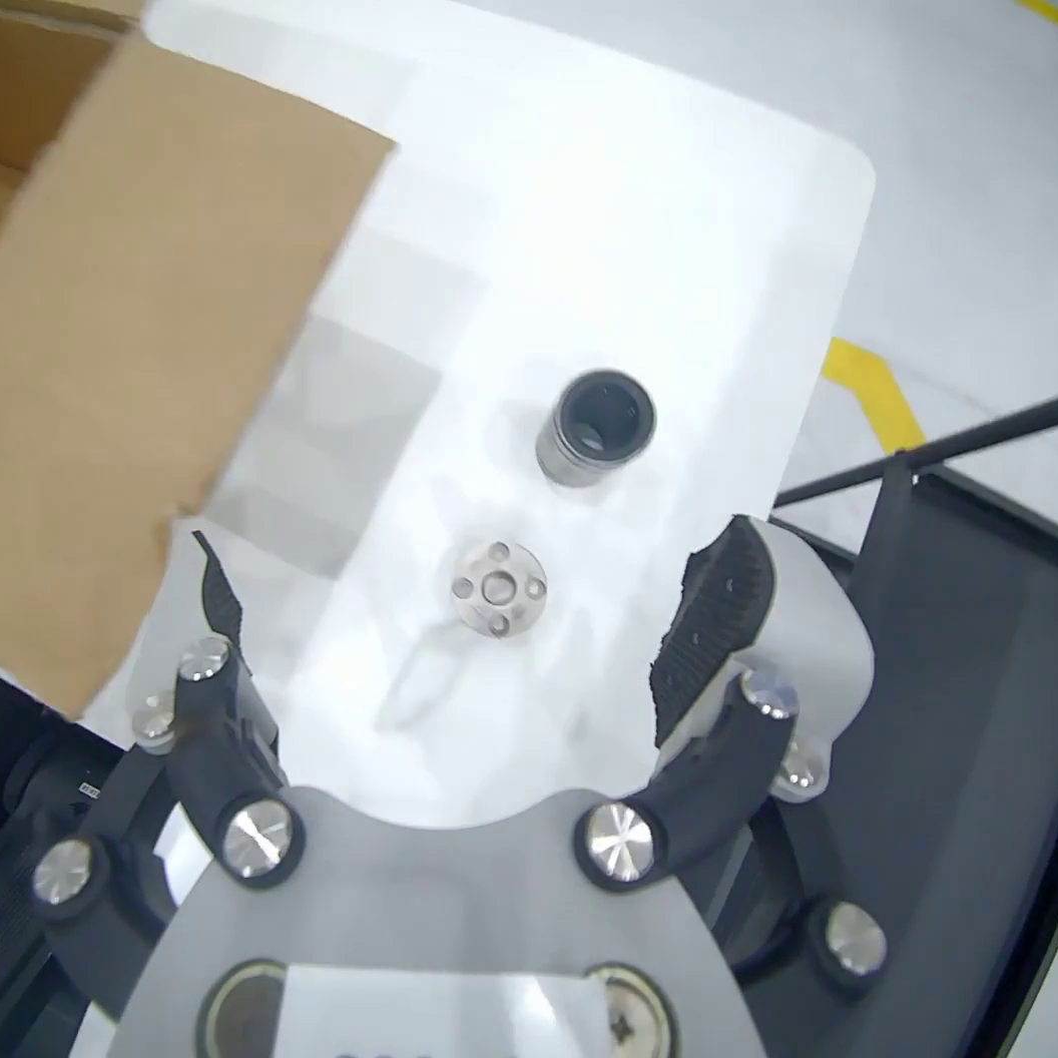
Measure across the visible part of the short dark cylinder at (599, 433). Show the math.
Actual size: about 4.9 cm
Edges: (553, 407), (638, 455)
Size in the image = sqrt((638 - 553)^2 + (455 - 407)^2) = 98 px
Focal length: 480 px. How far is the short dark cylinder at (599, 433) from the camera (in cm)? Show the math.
Depth = focal length * actual size / size in the image = 480 * 4.9 / 98 = 24.0 cm
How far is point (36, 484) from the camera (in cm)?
15.3
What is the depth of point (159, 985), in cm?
4.6
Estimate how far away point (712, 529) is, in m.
0.298
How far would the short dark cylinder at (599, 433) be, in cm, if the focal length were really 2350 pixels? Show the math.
Depth = focal length * actual size / size in the image = 2350 * 4.9 / 98 = 117.5 cm
